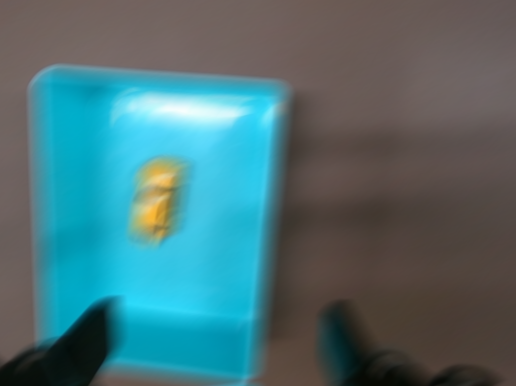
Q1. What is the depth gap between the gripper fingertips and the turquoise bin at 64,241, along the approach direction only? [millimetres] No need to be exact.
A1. 239 mm

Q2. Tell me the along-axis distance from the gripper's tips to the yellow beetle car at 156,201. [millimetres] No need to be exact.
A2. 268 mm

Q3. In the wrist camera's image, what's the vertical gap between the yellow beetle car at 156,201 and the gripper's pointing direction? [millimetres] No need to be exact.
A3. up 25 mm

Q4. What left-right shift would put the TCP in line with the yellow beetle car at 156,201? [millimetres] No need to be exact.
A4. left 94 mm

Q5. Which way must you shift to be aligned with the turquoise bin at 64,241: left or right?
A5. left

